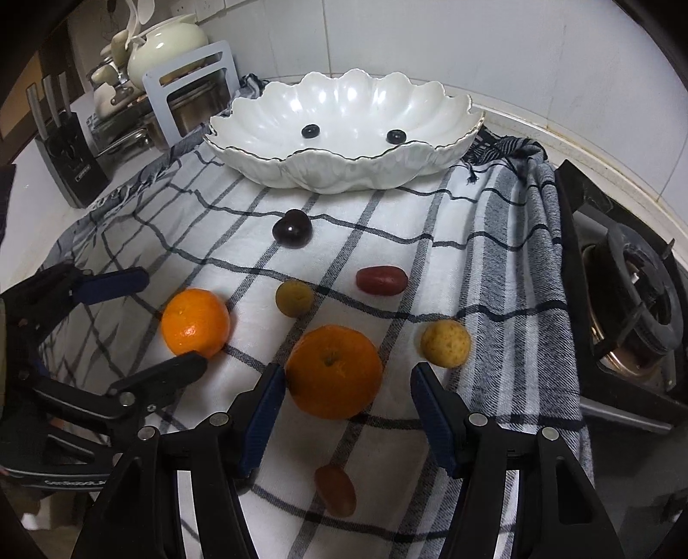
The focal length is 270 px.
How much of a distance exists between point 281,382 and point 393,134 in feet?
0.88

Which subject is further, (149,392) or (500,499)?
(149,392)

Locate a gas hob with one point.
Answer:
(632, 293)

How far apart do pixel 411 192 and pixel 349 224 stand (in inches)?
2.72

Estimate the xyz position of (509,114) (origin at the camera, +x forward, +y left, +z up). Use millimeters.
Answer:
(257, -229, 256)

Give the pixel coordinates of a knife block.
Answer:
(71, 159)

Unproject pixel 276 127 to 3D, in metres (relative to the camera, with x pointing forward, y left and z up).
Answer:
(0.277, 0.091, 0.212)

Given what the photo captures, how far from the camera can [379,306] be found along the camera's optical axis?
0.16 m

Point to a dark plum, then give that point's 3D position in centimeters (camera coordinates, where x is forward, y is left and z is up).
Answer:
(291, 228), at (17.9, 4.0, 4.7)

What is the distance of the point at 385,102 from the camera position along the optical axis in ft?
0.95

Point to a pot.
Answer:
(189,99)

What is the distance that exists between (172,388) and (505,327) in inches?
7.07

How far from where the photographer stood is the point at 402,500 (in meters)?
0.10

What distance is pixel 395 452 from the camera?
11.8 centimetres

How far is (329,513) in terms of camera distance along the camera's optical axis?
102 millimetres

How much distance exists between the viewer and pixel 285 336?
0.16 m

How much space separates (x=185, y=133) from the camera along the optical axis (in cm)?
31.8

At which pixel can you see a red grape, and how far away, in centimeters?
(381, 280), 16.0 centimeters

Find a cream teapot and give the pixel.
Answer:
(168, 45)

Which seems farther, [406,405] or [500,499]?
[406,405]

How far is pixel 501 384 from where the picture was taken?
0.12m

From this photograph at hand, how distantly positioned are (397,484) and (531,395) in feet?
0.27

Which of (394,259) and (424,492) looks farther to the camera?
(394,259)
